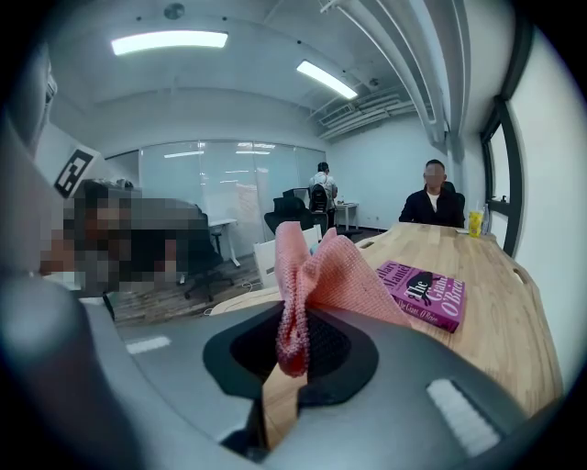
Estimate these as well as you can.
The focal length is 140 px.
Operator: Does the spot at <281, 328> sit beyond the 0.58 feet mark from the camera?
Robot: no
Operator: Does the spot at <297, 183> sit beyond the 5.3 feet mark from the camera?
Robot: yes
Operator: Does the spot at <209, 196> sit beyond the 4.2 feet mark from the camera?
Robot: yes
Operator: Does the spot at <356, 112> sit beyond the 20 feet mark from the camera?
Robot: no
